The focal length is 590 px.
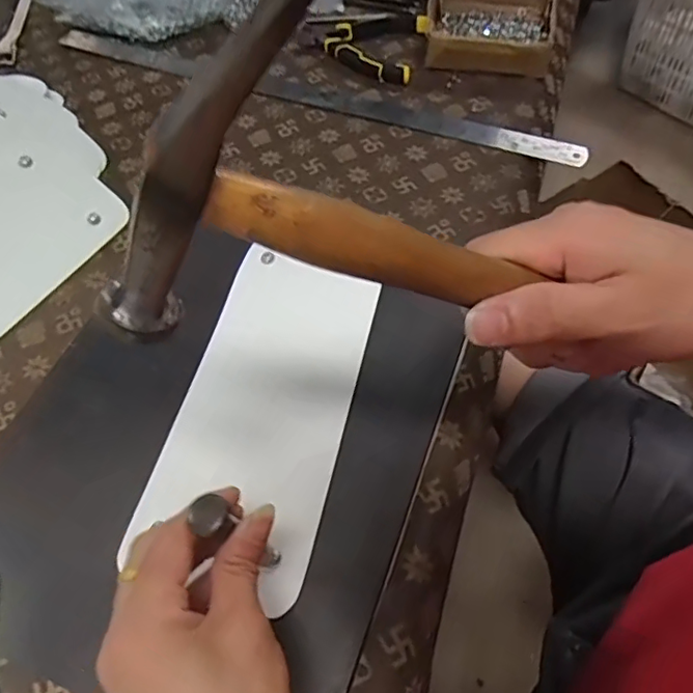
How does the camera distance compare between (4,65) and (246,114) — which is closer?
(246,114)

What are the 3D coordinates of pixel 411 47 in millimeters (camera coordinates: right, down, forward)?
(73, -336, 661)

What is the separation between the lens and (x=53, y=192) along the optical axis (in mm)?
565

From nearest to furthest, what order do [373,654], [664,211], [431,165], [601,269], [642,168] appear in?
[601,269] < [373,654] < [431,165] < [664,211] < [642,168]

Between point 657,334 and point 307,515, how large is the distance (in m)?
0.242

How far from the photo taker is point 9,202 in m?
0.555

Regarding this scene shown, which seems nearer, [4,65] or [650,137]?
[4,65]

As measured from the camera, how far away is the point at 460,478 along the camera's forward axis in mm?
414

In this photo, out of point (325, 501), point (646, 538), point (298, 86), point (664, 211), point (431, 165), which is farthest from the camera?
point (664, 211)

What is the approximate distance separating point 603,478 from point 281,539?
0.978ft

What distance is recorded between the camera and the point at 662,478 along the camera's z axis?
49.6cm

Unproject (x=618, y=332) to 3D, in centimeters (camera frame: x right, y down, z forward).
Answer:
(10.6, -0.5, 23.1)

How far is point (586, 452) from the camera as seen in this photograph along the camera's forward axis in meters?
0.520

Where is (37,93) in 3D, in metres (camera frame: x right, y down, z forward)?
(-0.311, -0.254, 0.594)

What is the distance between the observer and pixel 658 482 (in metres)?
0.497

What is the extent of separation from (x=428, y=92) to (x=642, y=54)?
53.07 inches

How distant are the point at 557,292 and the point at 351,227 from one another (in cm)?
8.9

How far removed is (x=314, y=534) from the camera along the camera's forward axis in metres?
0.380

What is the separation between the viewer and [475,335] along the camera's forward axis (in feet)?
0.775

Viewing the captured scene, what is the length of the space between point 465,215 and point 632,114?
1560 millimetres

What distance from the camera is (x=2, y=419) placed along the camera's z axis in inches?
17.51

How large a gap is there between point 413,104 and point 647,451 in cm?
40.6

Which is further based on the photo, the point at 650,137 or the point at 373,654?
the point at 650,137
